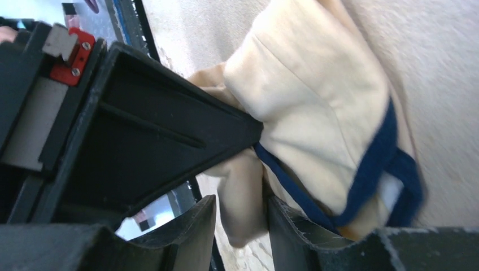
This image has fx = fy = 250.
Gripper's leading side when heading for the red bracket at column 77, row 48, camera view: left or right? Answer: Left
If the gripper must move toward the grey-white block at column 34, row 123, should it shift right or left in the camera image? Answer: Left
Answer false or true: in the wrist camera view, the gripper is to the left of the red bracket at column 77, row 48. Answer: False
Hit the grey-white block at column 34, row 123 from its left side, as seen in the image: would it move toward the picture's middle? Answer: Yes
